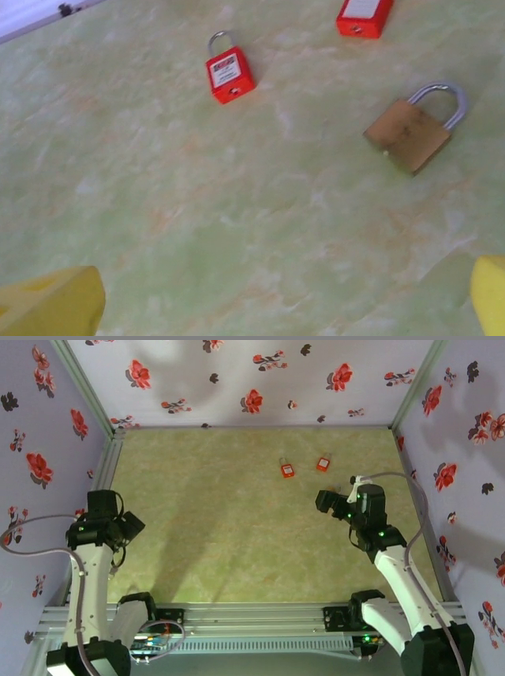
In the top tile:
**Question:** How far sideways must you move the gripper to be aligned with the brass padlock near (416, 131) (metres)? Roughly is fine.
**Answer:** 0.10 metres to the right

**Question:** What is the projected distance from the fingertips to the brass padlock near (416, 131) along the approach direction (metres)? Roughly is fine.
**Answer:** about 0.17 metres

